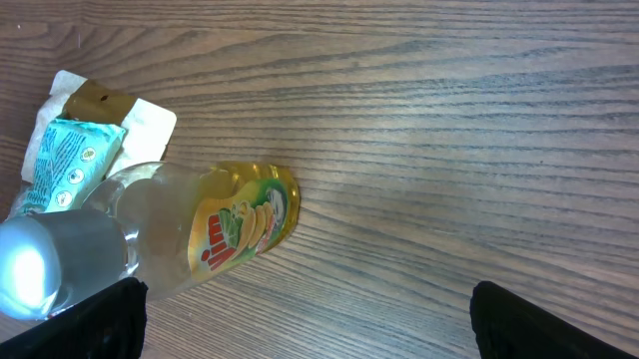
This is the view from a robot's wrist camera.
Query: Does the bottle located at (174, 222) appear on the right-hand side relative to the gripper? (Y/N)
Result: N
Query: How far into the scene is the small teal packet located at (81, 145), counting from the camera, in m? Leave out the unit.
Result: 0.260
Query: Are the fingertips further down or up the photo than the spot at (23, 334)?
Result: up
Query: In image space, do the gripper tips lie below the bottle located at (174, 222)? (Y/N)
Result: Y
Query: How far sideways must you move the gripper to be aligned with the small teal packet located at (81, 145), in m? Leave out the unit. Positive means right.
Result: -0.192
